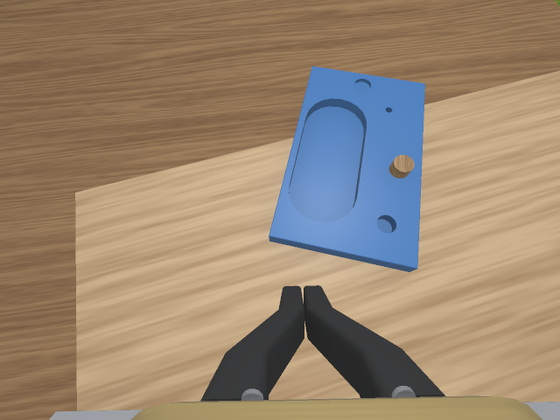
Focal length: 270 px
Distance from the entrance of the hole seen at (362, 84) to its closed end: 0.3cm
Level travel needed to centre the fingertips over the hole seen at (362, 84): 19.2cm
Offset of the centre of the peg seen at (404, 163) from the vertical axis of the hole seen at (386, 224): 4.6cm
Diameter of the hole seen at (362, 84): 1.4cm
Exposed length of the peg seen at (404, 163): 0.9cm
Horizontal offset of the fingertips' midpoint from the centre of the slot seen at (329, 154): 11.4cm
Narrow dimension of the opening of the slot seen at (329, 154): 5.0cm
